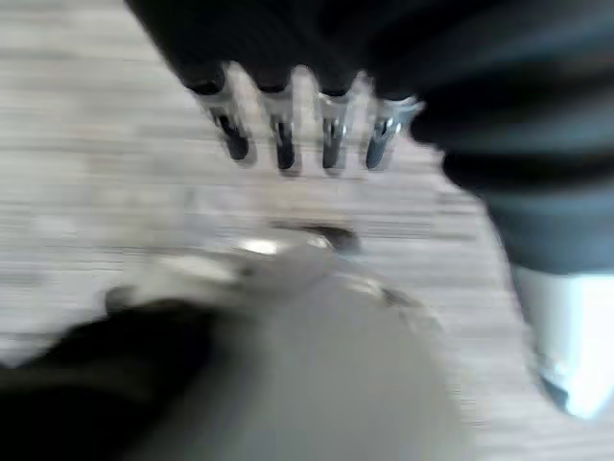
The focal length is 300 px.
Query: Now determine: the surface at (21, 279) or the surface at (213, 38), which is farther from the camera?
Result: The surface at (21, 279).
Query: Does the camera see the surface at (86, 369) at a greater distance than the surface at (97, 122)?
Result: Nope.
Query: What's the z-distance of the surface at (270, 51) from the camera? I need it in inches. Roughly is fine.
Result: Roughly 4 in.
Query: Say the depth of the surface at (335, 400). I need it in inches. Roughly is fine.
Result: Roughly 4 in.
